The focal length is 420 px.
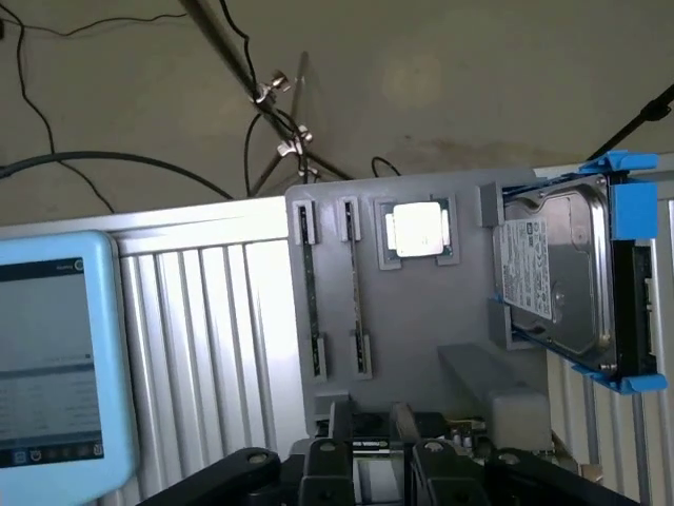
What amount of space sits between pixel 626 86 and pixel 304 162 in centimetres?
99.6

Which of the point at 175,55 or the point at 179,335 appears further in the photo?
the point at 175,55

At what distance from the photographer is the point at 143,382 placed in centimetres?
36.3

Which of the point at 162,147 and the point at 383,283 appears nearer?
the point at 383,283

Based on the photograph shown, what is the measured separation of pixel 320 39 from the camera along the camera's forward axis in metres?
1.191

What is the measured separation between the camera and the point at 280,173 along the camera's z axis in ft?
3.689

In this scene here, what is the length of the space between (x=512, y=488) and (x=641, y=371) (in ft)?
0.497

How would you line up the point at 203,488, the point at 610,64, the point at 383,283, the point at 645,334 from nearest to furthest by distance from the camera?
the point at 203,488, the point at 645,334, the point at 383,283, the point at 610,64

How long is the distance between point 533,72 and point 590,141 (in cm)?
25.7

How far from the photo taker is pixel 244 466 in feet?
0.292

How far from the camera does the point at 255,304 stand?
361mm

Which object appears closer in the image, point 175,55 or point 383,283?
point 383,283

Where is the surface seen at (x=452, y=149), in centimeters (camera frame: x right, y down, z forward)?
(33.4, -31.2, 118.8)

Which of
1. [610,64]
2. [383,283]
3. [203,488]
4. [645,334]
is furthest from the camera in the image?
[610,64]

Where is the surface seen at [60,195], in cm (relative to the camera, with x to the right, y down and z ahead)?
(-82.4, -18.6, 122.6)

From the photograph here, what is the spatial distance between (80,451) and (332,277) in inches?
9.79

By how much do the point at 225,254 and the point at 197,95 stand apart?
1019mm

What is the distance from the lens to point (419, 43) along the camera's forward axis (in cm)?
118.5

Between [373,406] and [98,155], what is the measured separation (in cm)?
38.0

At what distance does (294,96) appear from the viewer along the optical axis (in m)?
1.195

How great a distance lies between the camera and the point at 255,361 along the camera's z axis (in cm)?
36.1

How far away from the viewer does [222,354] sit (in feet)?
1.189

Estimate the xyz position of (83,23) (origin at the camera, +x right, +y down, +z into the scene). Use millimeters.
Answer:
(-746, -692, 1211)
